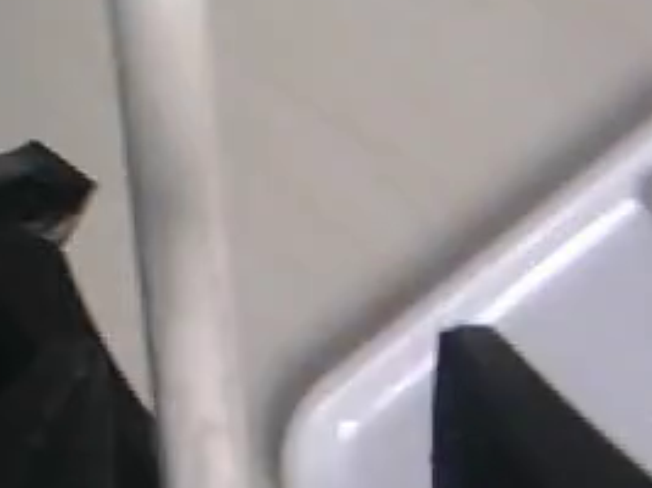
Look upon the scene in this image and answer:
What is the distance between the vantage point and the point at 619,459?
0.094 m

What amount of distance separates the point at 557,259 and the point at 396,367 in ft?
0.188

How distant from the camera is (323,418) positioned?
36.4 centimetres

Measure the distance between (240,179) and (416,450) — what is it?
0.106 metres

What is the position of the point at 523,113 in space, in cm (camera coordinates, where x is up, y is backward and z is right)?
(4.1, -37.9, 6.2)

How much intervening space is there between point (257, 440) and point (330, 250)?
0.204 ft

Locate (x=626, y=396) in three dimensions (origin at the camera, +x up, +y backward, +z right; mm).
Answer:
(-41, -347, 82)

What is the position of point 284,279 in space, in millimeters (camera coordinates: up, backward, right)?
(-11, -388, -13)

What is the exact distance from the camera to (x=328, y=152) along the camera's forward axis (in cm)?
39.5

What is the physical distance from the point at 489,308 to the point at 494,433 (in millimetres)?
270

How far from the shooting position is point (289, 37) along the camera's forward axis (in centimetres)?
41.2

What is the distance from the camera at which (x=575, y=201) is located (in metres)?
0.360

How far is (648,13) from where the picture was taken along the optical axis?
0.377 metres

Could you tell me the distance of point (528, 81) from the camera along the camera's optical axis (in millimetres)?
382

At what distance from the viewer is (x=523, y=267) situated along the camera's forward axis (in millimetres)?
363

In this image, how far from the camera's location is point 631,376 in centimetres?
34.8
